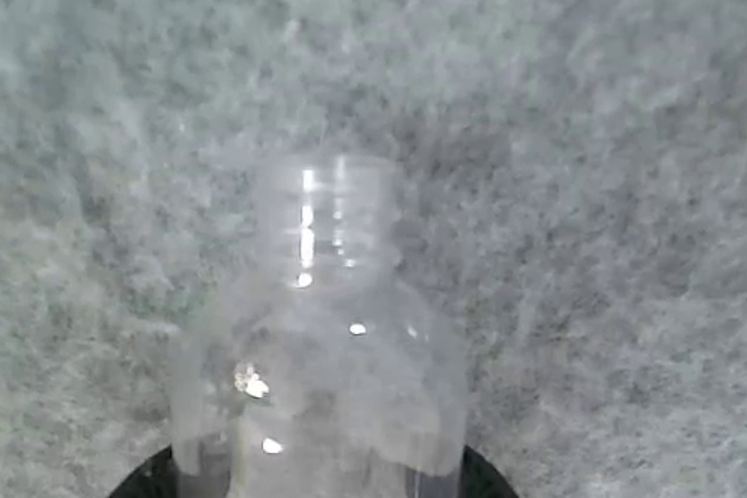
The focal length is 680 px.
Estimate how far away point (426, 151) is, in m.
0.108
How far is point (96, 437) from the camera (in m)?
0.126
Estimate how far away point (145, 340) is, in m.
0.119
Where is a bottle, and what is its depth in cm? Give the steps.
Pixel: (319, 396)
Opposite edges: (173, 430), (463, 430)
Size in pixels = 463 - 173 = 290 px
Actual size ≈ 5.1 cm
Distance from the camera = focal length · actual size / size in pixels = 680 · 5.1 / 290 = 12.0 cm
